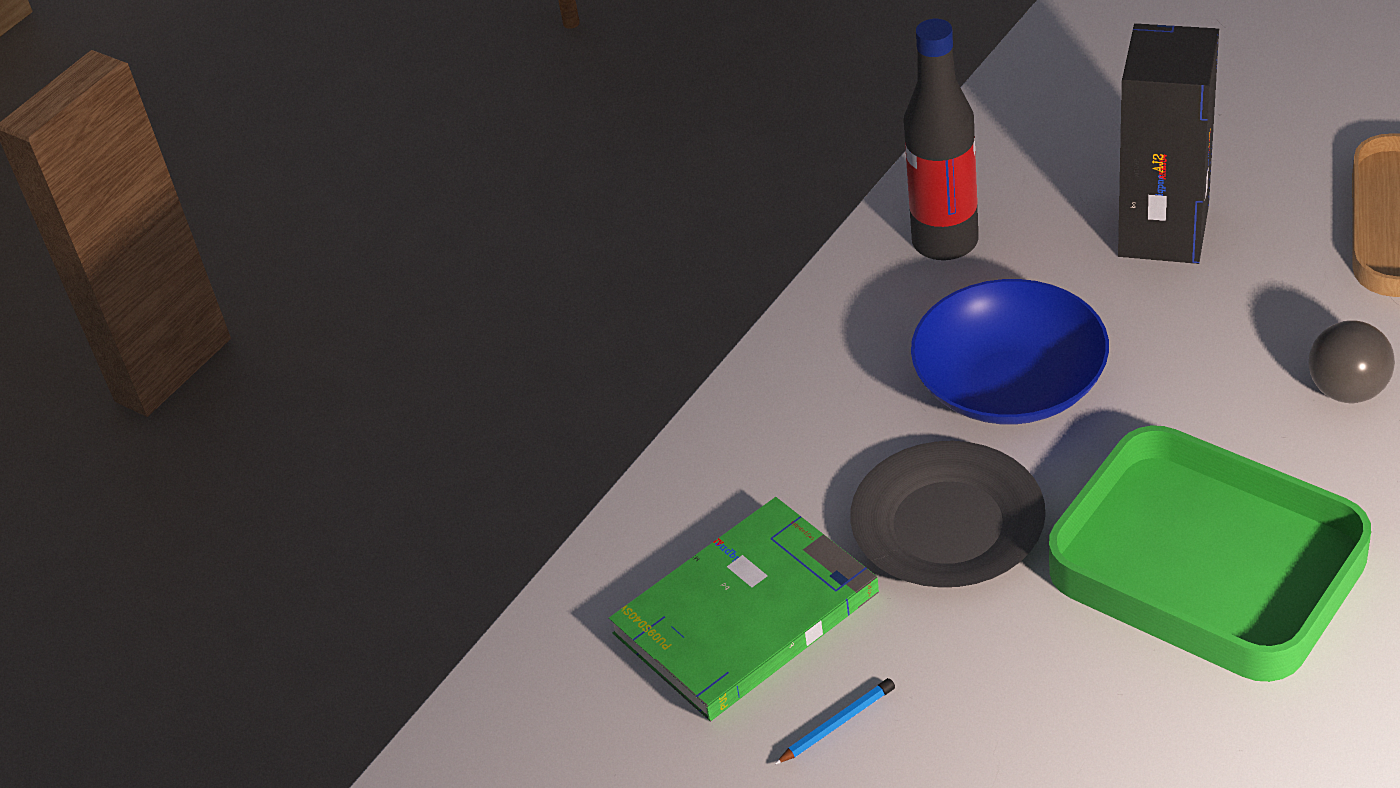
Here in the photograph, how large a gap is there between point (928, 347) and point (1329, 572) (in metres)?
0.382

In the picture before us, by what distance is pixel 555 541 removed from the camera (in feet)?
9.516

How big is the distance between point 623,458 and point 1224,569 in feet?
4.562

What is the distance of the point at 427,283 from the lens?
3.286 meters

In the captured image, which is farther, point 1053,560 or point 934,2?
point 934,2

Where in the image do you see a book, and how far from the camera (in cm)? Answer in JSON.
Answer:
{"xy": [743, 607], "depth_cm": 170.3}

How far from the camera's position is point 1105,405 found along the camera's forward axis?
72.12 inches

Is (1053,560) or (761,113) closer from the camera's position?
(1053,560)

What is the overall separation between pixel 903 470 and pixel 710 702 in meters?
0.273

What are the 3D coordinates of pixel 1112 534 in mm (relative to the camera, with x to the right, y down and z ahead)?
(322, 110, 1732)

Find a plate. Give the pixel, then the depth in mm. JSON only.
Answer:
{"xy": [947, 514], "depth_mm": 1765}

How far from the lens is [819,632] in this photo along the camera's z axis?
66.70 inches

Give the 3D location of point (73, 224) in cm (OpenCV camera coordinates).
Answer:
(-82.0, -22.2, 290.5)

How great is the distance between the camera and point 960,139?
1.885 metres

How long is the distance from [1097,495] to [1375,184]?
1.499 ft

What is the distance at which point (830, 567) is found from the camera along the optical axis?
172.1 centimetres

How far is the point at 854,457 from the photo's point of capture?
182.5 centimetres

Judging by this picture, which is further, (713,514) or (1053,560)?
(713,514)

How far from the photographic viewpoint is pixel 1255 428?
70.66 inches
